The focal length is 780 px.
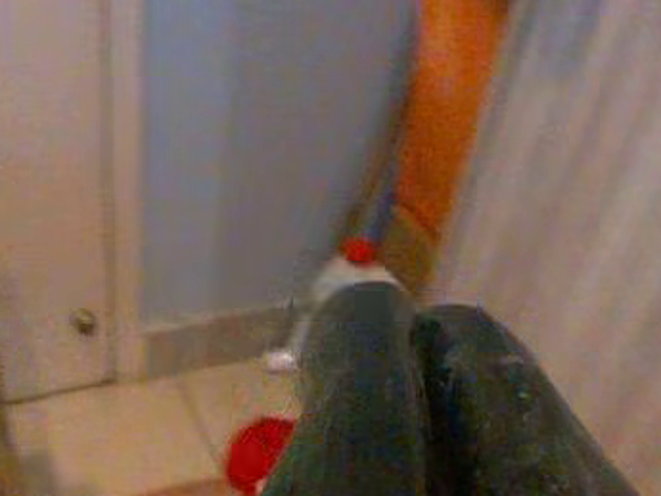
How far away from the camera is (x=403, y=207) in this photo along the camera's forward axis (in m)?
0.94

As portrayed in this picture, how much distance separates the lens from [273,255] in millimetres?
1014

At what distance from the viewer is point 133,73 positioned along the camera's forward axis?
2.702ft

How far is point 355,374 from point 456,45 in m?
0.77

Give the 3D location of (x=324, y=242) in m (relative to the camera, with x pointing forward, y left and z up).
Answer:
(1.029, 0.008, 0.007)

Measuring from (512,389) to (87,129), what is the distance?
839 mm

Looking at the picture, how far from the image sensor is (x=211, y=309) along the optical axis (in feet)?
3.38

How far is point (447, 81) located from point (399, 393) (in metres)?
0.77

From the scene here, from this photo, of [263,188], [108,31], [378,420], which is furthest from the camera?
[263,188]

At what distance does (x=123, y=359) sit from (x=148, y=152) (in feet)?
0.95

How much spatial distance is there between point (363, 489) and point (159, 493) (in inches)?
35.68

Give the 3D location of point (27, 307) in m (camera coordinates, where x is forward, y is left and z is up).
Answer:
(0.935, 0.364, -0.072)

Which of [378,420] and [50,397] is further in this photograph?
[50,397]

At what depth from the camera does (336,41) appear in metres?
0.88

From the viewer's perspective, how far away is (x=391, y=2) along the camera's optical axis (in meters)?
0.88

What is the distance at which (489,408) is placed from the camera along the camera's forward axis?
68mm

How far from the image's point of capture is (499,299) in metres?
0.67

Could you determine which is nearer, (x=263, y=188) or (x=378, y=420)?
(x=378, y=420)

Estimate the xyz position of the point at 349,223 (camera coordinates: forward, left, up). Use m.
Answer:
(1.020, -0.025, 0.032)

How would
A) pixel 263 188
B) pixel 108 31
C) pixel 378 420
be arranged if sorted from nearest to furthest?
1. pixel 378 420
2. pixel 108 31
3. pixel 263 188

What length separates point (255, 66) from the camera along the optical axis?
864 millimetres

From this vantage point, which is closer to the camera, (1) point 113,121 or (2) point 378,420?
(2) point 378,420

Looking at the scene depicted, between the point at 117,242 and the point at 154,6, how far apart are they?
0.907ft
